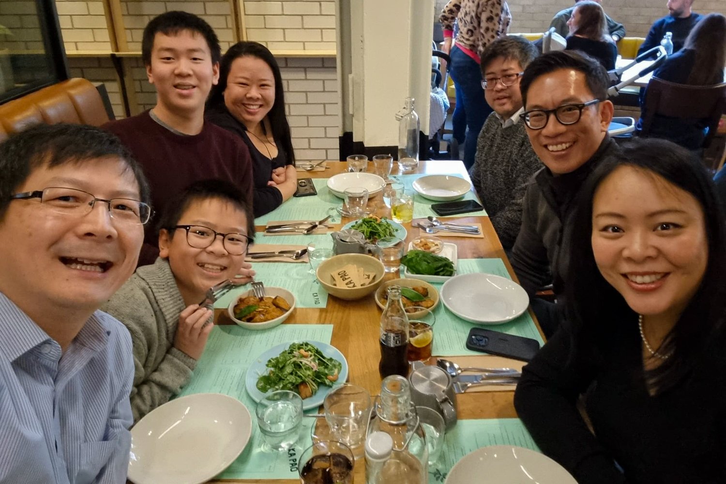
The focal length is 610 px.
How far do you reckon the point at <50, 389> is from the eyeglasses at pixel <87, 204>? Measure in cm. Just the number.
23.6
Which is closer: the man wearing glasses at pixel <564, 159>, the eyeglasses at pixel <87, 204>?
eyeglasses
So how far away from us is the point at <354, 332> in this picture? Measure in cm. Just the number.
113.4
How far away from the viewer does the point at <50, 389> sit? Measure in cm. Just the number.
76.0
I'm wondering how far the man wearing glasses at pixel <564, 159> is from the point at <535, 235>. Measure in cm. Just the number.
23.4
